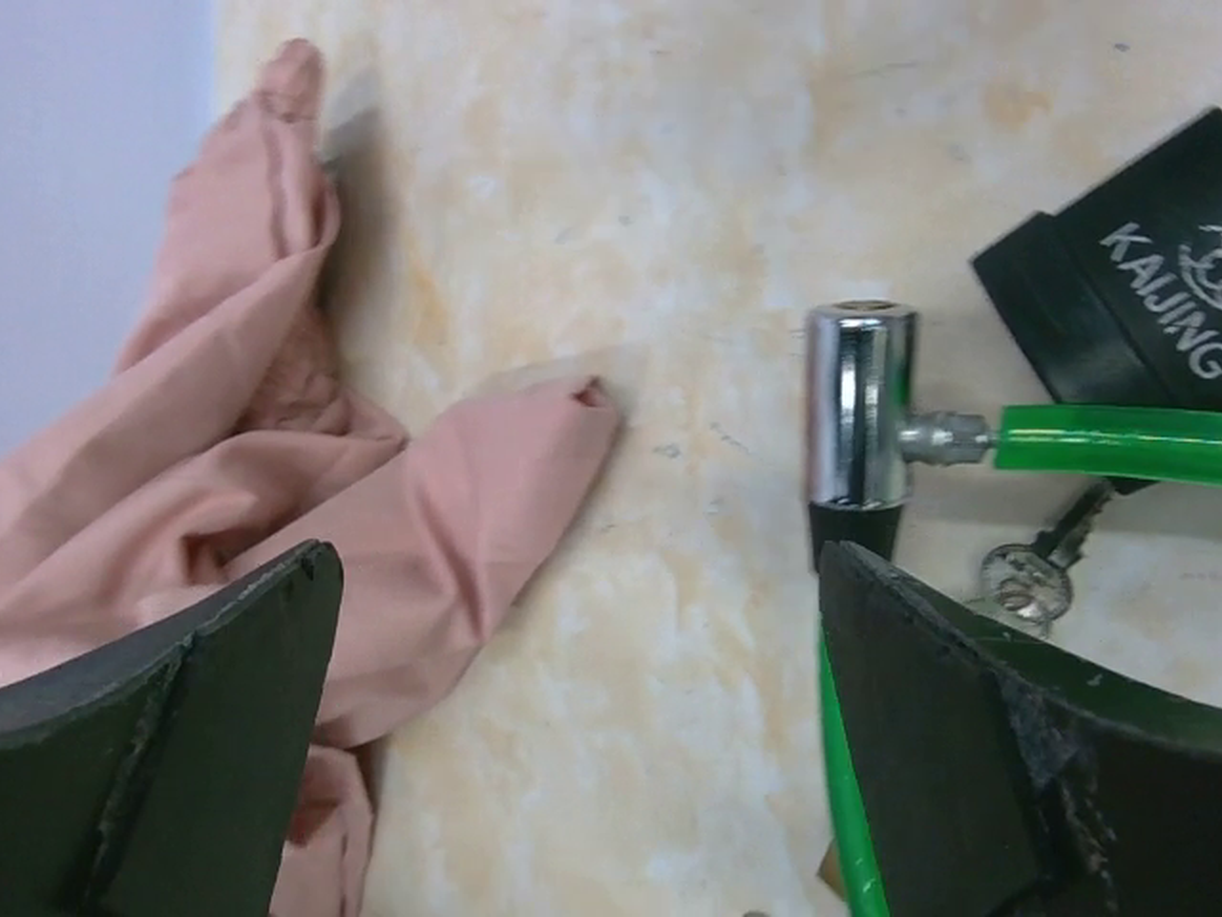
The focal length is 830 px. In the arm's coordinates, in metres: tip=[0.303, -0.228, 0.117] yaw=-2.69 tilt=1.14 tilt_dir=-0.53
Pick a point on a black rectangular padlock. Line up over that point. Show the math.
Black rectangular padlock: at (1180, 295)
Where the gripper would land: (877, 530)
Gap right in the picture ≈ 0.071 m
Gap up in the picture ≈ 0.049 m
Picture right, in the arm's axes = (cos(yaw), sin(yaw)) = (cos(-2.69), sin(-2.69)) = (-0.900, -0.436)
Picture up, in the arm's axes = (-sin(yaw), cos(yaw)) = (0.436, -0.900)
Move = gap right * picture right + gap up * picture up = 0.071 * (-0.900, -0.436) + 0.049 * (0.436, -0.900) = (-0.043, -0.075) m
New position = tip + move = (0.303, -0.228) + (-0.043, -0.075) = (0.260, -0.303) m
Distance to move = sqrt((-0.043)^2 + (-0.075)^2) = 0.086 m
Already lined up (within 0.02 m)? 0.086 >= 0.02, so no
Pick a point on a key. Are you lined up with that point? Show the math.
Key: at (1022, 574)
Where the gripper would land: (877, 530)
Gap right in the picture ≈ 0.037 m
Gap up in the picture ≈ -0.007 m
Picture right, in the arm's axes = (cos(yaw), sin(yaw)) = (cos(-2.69), sin(-2.69)) = (-0.900, -0.436)
Picture up, in the arm's axes = (-sin(yaw), cos(yaw)) = (0.436, -0.900)
Move = gap right * picture right + gap up * picture up = 0.037 * (-0.900, -0.436) + (-0.007) * (0.436, -0.900) = (-0.036, -0.010) m
New position = tip + move = (0.303, -0.228) + (-0.036, -0.010) = (0.267, -0.238) m
Distance to move = sqrt((-0.036)^2 + (-0.010)^2) = 0.037 m
Lined up (within 0.02 m)? 0.037 >= 0.02, so no
